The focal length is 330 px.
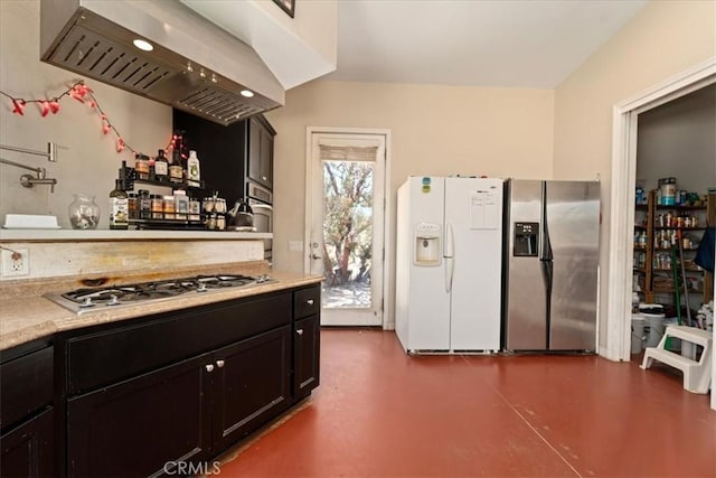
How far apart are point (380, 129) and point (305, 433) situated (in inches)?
131

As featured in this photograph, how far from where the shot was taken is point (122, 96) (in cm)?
245

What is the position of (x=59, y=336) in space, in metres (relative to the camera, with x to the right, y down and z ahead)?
(-0.94, 0.31, 1.05)

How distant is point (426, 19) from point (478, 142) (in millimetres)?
1691

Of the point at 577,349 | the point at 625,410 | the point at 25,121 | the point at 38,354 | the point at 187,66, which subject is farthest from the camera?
the point at 577,349

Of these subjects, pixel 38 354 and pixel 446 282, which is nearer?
pixel 38 354

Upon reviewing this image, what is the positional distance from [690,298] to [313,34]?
17.1 ft

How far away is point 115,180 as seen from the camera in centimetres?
228

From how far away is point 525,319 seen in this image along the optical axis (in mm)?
3309

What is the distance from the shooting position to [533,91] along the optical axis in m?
4.18

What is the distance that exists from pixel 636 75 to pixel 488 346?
110 inches

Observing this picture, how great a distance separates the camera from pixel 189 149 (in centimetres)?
293

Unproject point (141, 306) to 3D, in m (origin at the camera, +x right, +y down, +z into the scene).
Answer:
(-0.81, 0.25, 1.26)

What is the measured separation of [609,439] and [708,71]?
2533 mm

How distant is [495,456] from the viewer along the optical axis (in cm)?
175

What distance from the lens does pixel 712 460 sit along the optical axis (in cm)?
174

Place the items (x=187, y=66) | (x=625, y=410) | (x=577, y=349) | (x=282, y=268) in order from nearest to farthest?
(x=187, y=66)
(x=625, y=410)
(x=577, y=349)
(x=282, y=268)

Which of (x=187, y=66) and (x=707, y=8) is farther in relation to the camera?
(x=707, y=8)

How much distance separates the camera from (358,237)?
414 centimetres

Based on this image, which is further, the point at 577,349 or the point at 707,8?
the point at 577,349

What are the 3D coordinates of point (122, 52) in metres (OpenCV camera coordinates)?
(-1.00, -0.79, 1.42)

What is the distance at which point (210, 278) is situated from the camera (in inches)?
76.8

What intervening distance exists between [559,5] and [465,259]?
2.27m
